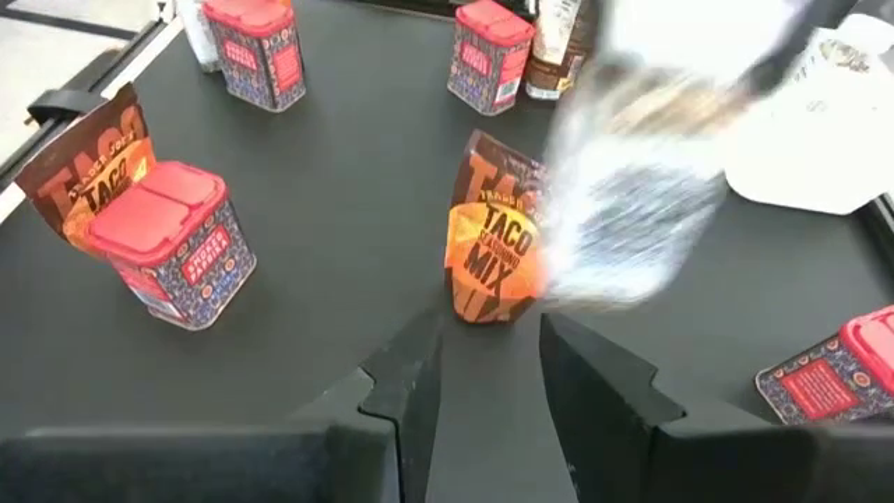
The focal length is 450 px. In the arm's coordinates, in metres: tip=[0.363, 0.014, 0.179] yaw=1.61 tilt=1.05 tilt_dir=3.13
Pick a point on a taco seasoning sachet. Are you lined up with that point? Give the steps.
Taco seasoning sachet: at (492, 257)
Going straight down, the gripper lands at: (440, 494)
Offset right in the image: about 0.027 m
Offset up in the image: about 0.121 m
Image right, in the arm's axes = (cos(yaw), sin(yaw)) = (cos(1.61), sin(1.61)) = (-0.039, 0.999)
Image up, in the arm's axes = (-sin(yaw), cos(yaw)) = (-0.999, -0.039)
Move = offset right * image right + offset up * image up = 0.027 * (-0.039, 0.999) + 0.121 * (-0.999, -0.039) = (-0.122, 0.022) m
Goal = tip + move = (0.363, 0.014) + (-0.122, 0.022) = (0.241, 0.036) m
Distance to move = sqrt((-0.122)^2 + 0.022^2) = 0.124 m
Lined up (within 0.02 m)? 0.124 >= 0.02, so no
